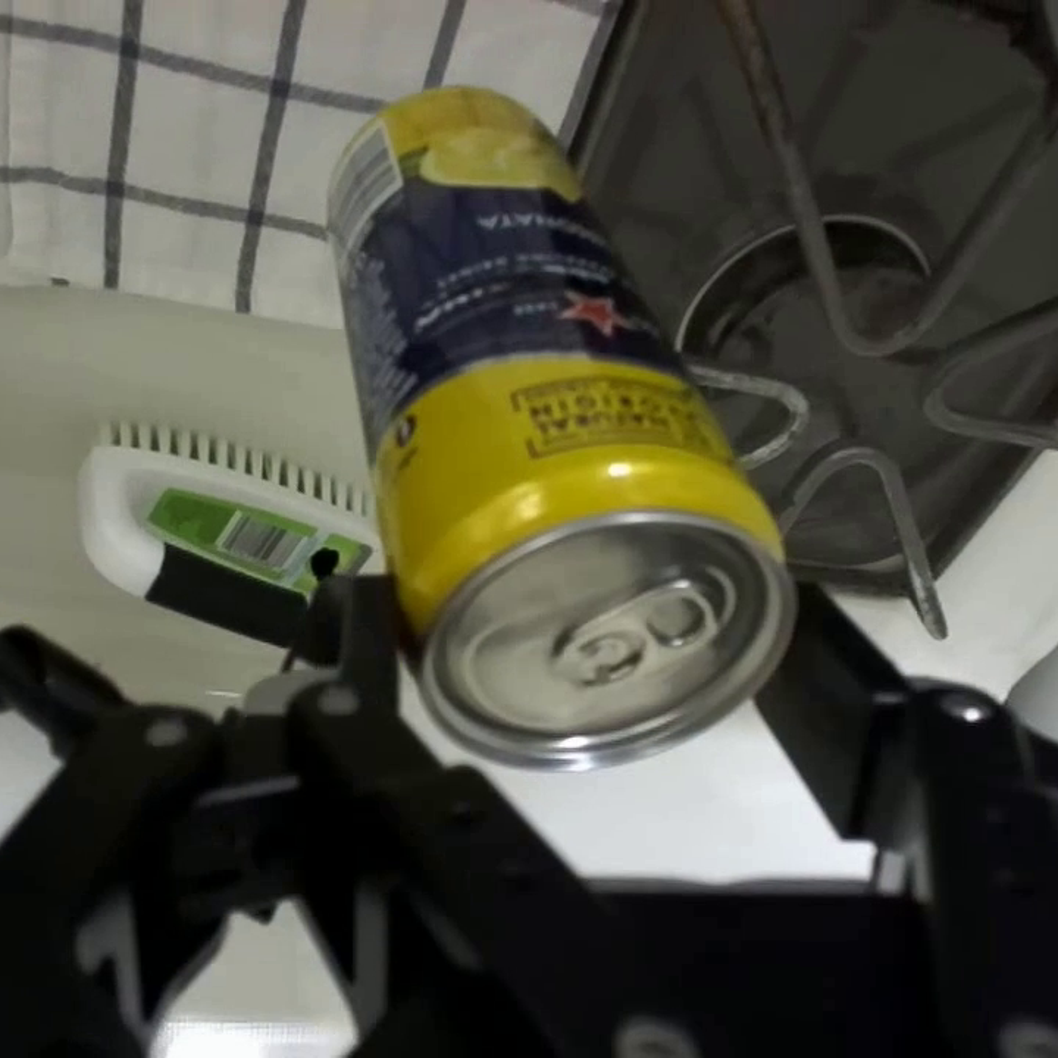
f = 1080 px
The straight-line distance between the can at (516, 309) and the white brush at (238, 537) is 21.2 cm.
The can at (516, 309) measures 4.8 cm across.
